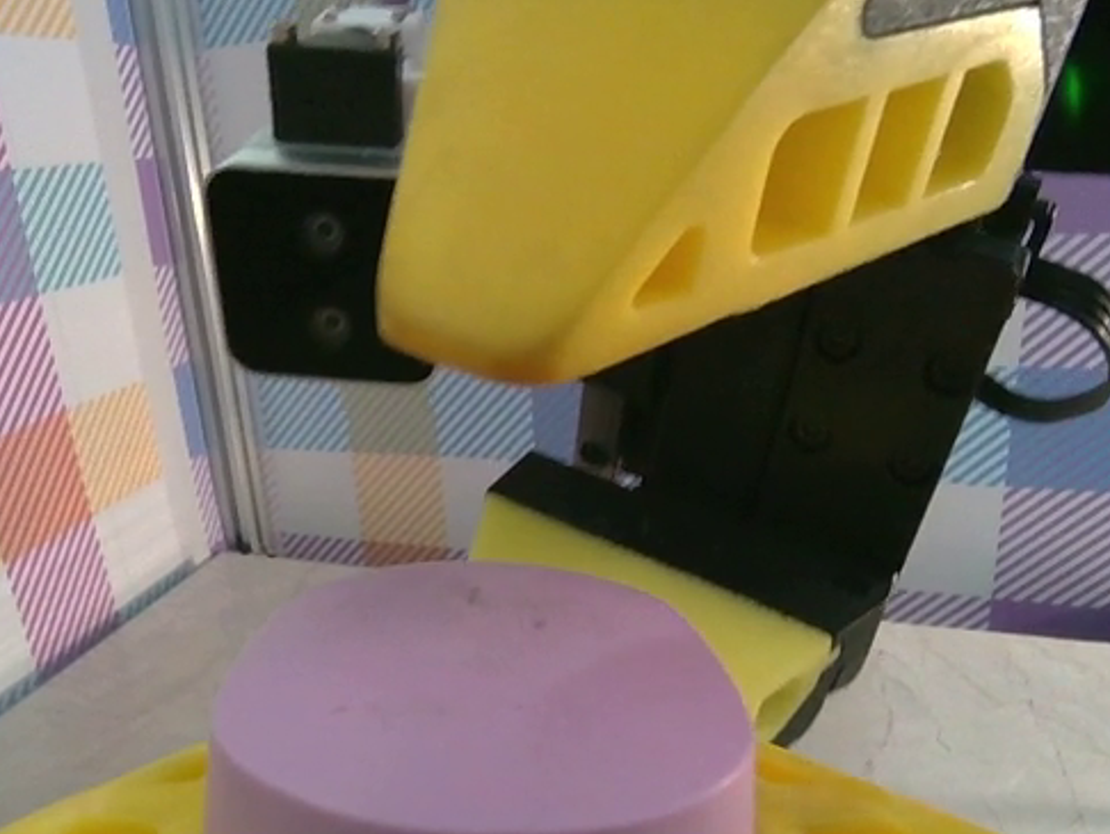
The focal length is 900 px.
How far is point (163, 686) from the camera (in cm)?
61.0
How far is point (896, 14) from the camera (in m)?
0.060
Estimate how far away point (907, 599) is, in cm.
68.2
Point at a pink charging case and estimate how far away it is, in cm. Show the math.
Location: (483, 768)
Edges: (208, 779), (752, 779)
Size in the image = 752 - 208 = 544 px
True size: about 3.4 cm
Depth = focal length * true size / size in the image = 900 * 3.4 / 544 = 5.6 cm
